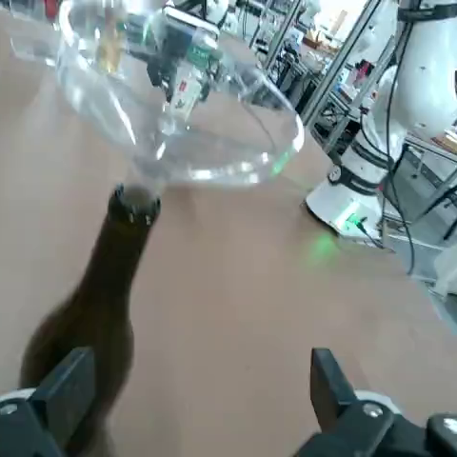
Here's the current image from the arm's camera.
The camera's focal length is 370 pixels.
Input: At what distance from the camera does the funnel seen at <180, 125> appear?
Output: 18.8 cm or so.
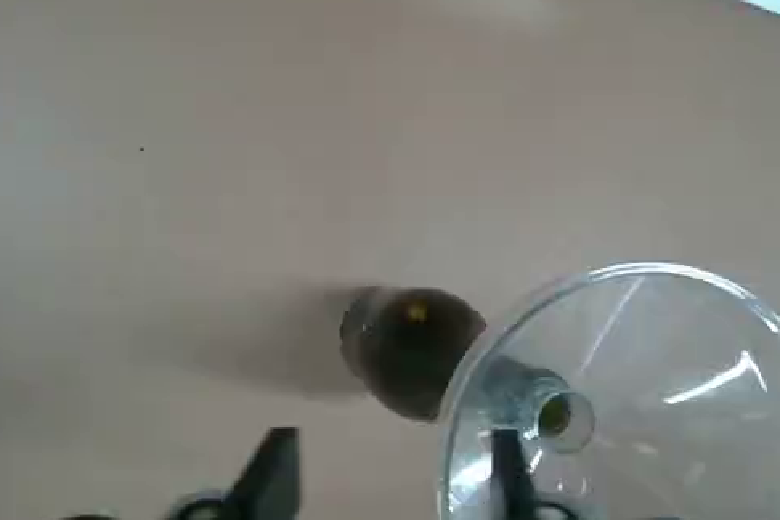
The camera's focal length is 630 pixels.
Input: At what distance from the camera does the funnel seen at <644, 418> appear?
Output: 22.9 cm or so.
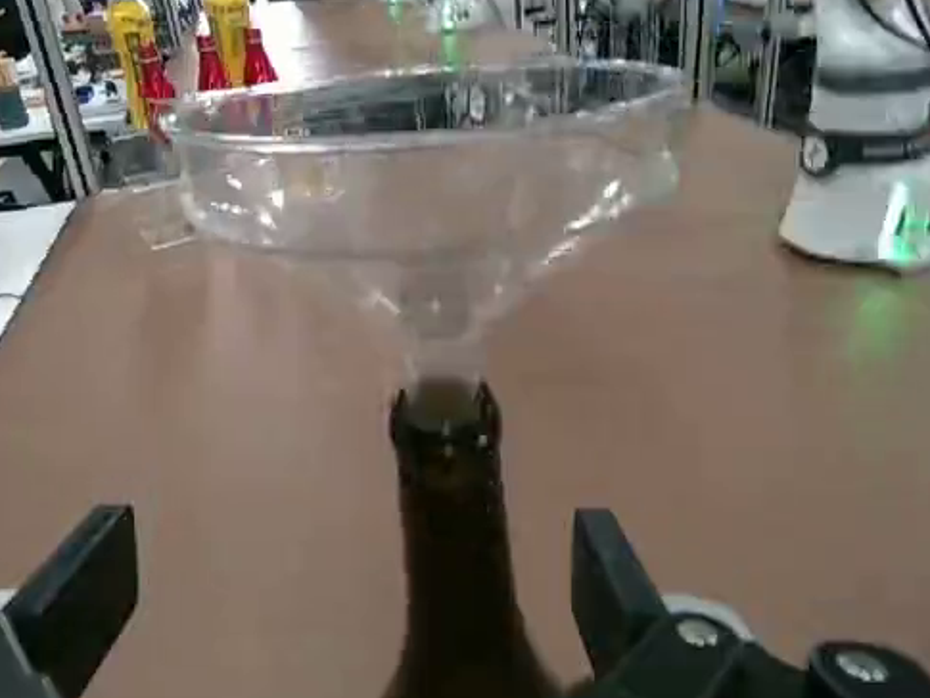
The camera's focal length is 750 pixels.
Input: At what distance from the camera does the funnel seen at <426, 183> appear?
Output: 14.2 cm or so.
